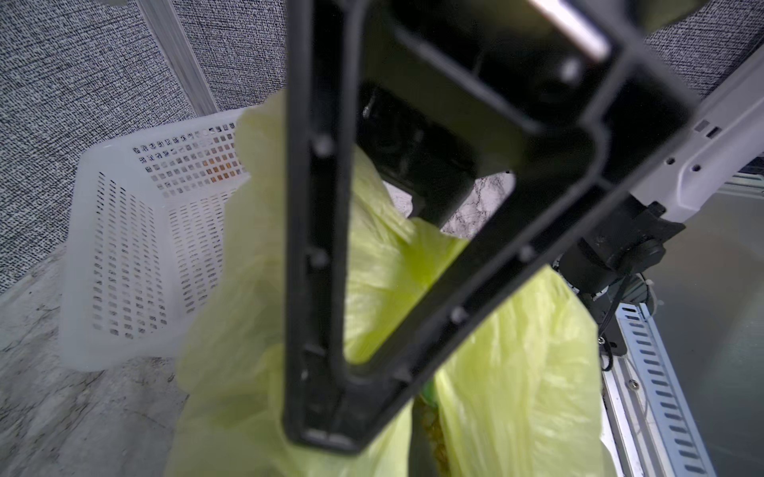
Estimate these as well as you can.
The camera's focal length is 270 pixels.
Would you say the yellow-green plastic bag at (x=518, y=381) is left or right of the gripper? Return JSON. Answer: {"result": "right"}
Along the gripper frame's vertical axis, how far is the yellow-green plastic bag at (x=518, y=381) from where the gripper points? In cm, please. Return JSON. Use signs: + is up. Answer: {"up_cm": 2.5}
